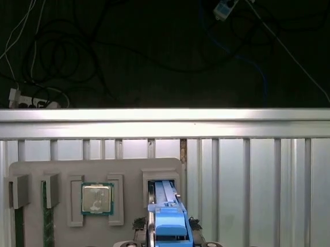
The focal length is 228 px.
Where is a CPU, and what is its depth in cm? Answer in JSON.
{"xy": [96, 199], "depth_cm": 25.7}
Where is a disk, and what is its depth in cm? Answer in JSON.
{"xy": [165, 198], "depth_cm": 17.7}
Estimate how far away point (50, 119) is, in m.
0.27
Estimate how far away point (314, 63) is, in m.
1.12
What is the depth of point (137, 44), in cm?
108.1
